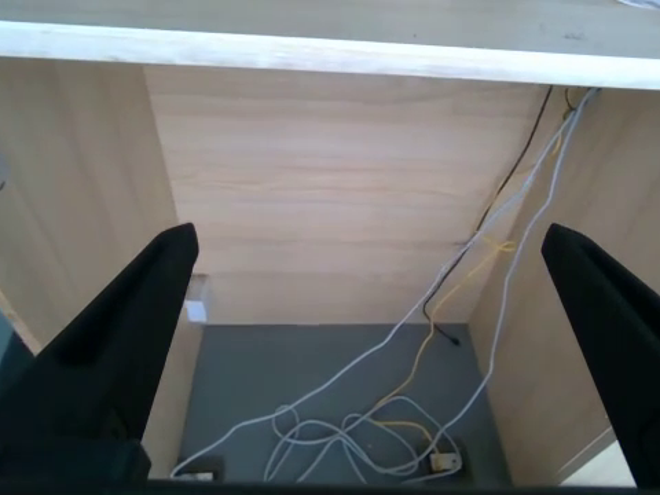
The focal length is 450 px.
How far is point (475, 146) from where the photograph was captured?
2.671ft

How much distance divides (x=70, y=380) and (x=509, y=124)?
0.82m

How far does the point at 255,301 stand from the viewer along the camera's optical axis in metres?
1.10

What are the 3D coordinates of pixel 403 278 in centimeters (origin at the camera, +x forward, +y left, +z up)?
(106.3, -17.1, -7.5)

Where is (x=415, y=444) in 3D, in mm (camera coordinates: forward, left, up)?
(995, -189, -439)

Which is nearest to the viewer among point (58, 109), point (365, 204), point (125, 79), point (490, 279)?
point (58, 109)

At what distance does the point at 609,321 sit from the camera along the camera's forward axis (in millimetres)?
99

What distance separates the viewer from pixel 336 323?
1.18 m

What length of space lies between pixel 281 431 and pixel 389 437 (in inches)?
9.48

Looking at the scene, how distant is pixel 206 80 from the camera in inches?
27.68

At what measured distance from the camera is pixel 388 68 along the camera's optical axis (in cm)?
27.3

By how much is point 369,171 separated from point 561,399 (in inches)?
21.11

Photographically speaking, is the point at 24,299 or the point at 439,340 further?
the point at 439,340

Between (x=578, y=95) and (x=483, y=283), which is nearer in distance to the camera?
(x=578, y=95)

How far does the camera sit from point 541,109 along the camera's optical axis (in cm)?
76.4

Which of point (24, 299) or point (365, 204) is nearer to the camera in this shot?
point (24, 299)

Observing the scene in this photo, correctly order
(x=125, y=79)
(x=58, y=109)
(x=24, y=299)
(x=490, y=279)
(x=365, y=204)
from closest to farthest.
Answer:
(x=24, y=299) → (x=58, y=109) → (x=125, y=79) → (x=365, y=204) → (x=490, y=279)

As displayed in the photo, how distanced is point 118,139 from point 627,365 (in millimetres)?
641

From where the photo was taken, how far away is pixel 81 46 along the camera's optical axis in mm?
260

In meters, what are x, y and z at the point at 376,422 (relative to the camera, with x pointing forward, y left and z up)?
(1.018, -0.103, -0.398)

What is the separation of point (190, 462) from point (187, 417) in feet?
0.31

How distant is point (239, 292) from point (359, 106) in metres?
0.53

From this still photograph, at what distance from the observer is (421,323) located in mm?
1179
